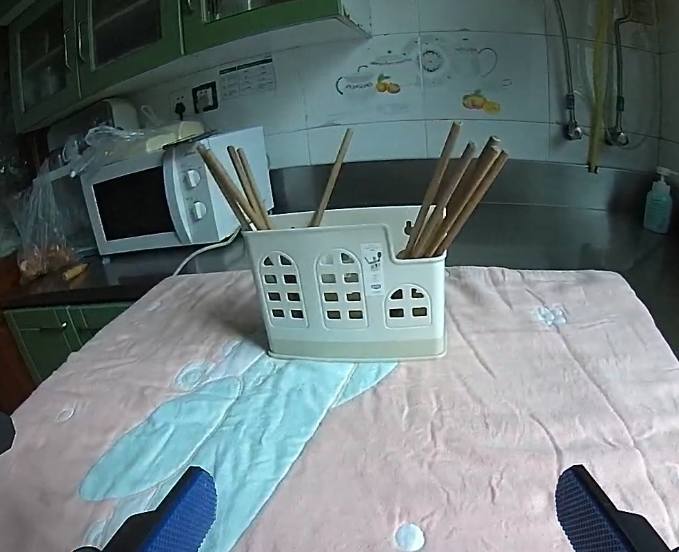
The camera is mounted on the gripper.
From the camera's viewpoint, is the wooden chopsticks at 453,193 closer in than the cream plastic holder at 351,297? Yes
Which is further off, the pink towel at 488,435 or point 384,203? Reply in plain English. Of the pink towel at 488,435 and point 384,203, the one sitting further away is point 384,203.
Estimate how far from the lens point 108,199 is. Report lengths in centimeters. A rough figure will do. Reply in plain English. Relative to the camera, point 108,199 sits at a depth of 100 cm.
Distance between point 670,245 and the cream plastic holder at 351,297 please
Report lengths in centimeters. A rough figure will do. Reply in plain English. From point 670,245 to the cream plastic holder at 351,297 it is 78 cm.
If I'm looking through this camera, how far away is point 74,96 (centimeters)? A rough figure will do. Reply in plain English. In this image, the depth of point 74,96 is roughly 95 cm.
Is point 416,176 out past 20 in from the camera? Yes
